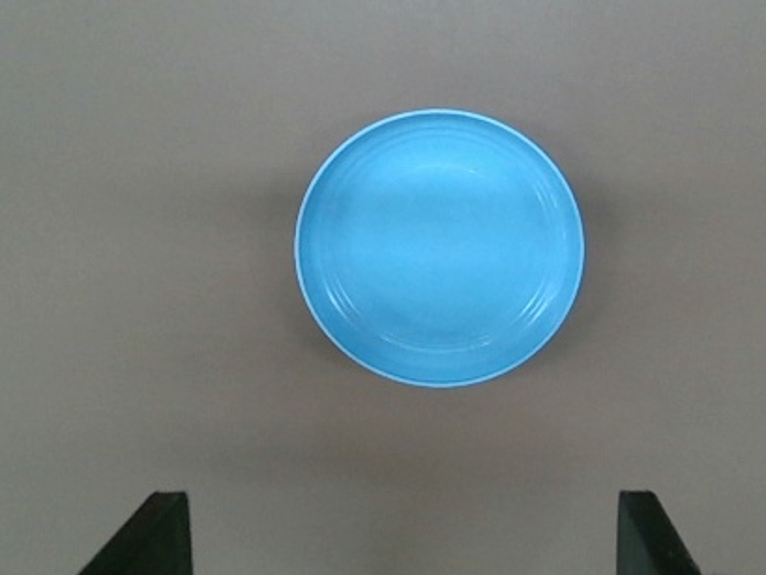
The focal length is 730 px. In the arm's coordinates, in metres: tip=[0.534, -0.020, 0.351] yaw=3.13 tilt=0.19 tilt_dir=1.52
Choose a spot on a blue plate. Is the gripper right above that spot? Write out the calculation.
Blue plate: at (441, 250)
Going straight down, the gripper lands at: (439, 181)
Error right in the image ≈ 0.000 m
Error up in the image ≈ -0.049 m
Image right, in the arm's axes = (cos(yaw), sin(yaw)) = (cos(3.13), sin(3.13)) = (-1.000, 0.012)
Image up, in the arm's axes = (-sin(yaw), cos(yaw)) = (-0.012, -1.000)
Move = error right × image right + error up × image up = 0.000 × (-1.000, 0.012) + (-0.049) × (-0.012, -1.000) = (0.001, 0.049) m
Goal = tip + move = (0.534, -0.020) + (0.001, 0.049) = (0.535, 0.029) m
Distance to move = √(0.001² + 0.049²) = 0.049 m
Lined up (within 0.02 m)? 0.049 ≥ 0.02, so no
